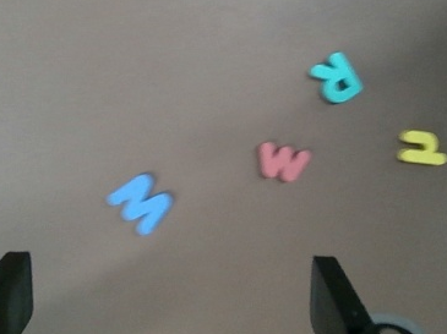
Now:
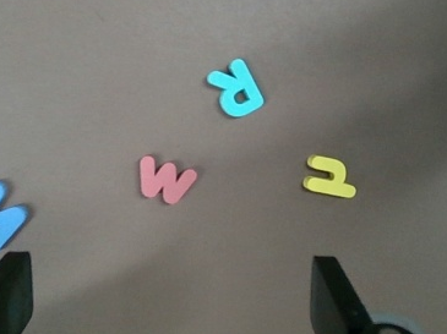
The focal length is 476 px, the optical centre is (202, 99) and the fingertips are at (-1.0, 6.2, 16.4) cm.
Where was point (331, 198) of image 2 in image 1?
[424, 166]
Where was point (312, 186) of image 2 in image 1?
[407, 157]
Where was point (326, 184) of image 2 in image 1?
[419, 154]
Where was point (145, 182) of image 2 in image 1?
[265, 165]
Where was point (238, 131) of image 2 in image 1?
[341, 114]
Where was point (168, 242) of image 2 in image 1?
[288, 214]
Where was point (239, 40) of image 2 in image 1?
[335, 36]
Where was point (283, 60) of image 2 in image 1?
[375, 49]
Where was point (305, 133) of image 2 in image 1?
[399, 111]
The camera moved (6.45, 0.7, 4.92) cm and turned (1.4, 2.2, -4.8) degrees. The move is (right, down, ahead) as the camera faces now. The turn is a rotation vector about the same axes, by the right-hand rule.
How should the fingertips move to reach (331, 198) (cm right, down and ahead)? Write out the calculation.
Same point in image 1: (424, 166)
Lens distortion: small
With the camera's turn undone = (424, 166) rotated by (-1.4, -2.2, 4.8) degrees = (396, 194)
Parallax in x = 396 − 331 = 65 px
Pixels from centre = 396 − 202 = 194 px
Depth = (focal length × move right − pixels from centre × move ahead) ÷ parallax = (476 × 6.45 − 194 × 4.92) ÷ 65 = (3070.2 − 954.48) ÷ 65 = 2115.72 ÷ 65 = 32.5 cm
Right of the camera = (x − centre x) × depth ÷ focal length = (331 − 202) × 32.5 ÷ 476 = 8.8 cm
Down from the camera = (y − centre y) × depth ÷ focal length = (198 − 99) × 32.5 ÷ 476 = 6.8 cm
From the fingertips = (right, down, depth) − fingertips = (8.8, 6.8, 32.5) − (-1.0, 6.2, 16.4) = (9.8, 0.6, 16.1) cm
Would the fingertips close on that exact spot? no
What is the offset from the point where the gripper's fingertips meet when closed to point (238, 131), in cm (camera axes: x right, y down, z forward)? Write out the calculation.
Same point in image 1: (341, 114)
Lens distortion: small
With the camera's turn undone = (341, 114) rotated by (-1.4, -2.2, 4.8) degrees = (319, 136)
Parallax in x = 319 − 238 = 81 px
Pixels from centre = 319 − 202 = 117 px
Depth = (focal length × move right − pixels from centre × move ahead) ÷ parallax = (476 × 6.45 − 117 × 4.92) ÷ 81 = (3070.2 − 575.64) ÷ 81 = 2494.56 ÷ 81 = 30.8 cm
Right of the camera = (x − centre x) × depth ÷ focal length = (238 − 202) × 30.8 ÷ 476 = 2.3 cm
Down from the camera = (y − centre y) × depth ÷ focal length = (131 − 99) × 30.8 ÷ 476 = 2.1 cm
From the fingertips = (right, down, depth) − fingertips = (2.3, 2.1, 30.8) − (-1.0, 6.2, 16.4) = (3.3, -4.1, 14.4) cm
Would the fingertips close on that exact spot? no
